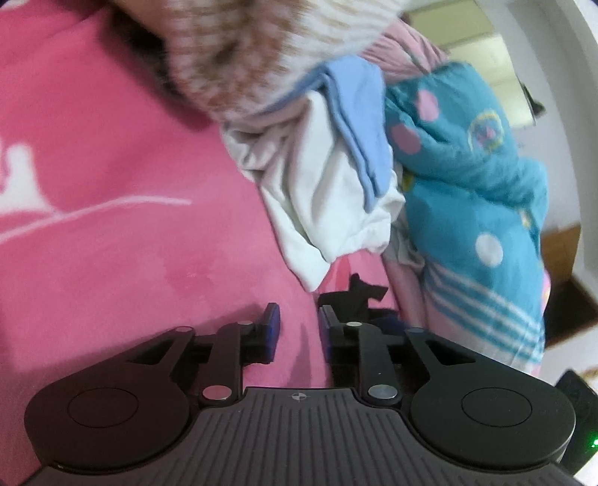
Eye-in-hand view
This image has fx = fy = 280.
Quick one: depth of the pink bedspread at pixel column 111, row 231?
8.3 cm
What's nearer the camera in this picture, the spot at column 308, row 349 or the spot at column 103, row 184?
the spot at column 103, row 184
Give me the depth of the spot at column 124, row 255.
8.6 cm
